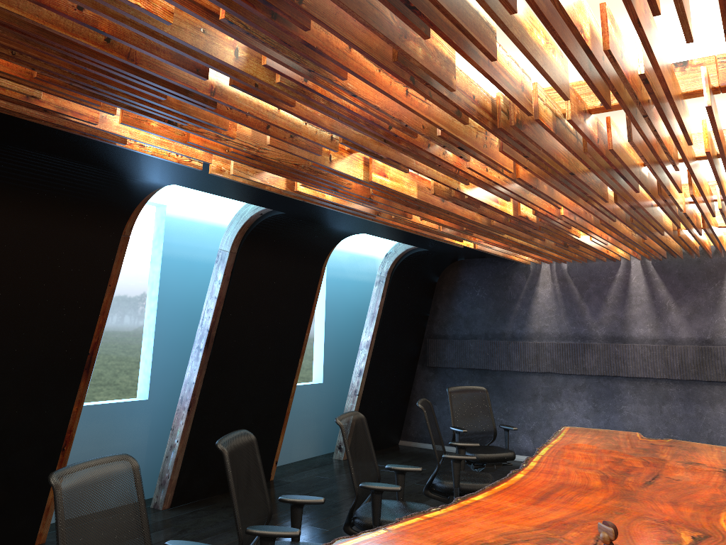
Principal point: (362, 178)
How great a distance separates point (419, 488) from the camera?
757 centimetres

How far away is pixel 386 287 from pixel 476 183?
5.15 m

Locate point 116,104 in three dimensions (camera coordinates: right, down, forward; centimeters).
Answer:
(-122, -37, 309)

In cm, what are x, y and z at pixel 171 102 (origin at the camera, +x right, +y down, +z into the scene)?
(-96, -38, 312)

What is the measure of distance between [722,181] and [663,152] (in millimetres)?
925

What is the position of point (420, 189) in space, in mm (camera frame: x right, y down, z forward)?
(481, 83, 5176)

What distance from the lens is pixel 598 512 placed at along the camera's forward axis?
3.72 m

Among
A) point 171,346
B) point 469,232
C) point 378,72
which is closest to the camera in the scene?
point 378,72

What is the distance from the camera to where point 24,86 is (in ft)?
9.81

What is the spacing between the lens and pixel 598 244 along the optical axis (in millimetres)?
7462

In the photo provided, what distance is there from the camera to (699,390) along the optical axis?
327 inches

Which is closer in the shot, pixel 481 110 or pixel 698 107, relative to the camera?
pixel 481 110

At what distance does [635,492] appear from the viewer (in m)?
4.23

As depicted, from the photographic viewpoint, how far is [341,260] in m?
10.5

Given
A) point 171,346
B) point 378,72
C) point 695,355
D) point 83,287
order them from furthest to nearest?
1. point 695,355
2. point 171,346
3. point 83,287
4. point 378,72

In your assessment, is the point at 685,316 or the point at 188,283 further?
the point at 685,316

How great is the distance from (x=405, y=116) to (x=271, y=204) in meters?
3.08

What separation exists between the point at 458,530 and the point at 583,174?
248cm

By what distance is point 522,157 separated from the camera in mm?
3994

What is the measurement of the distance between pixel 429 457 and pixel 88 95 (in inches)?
327

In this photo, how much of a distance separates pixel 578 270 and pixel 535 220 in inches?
152

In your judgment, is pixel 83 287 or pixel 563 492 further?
pixel 83 287

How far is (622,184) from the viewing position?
4.57m
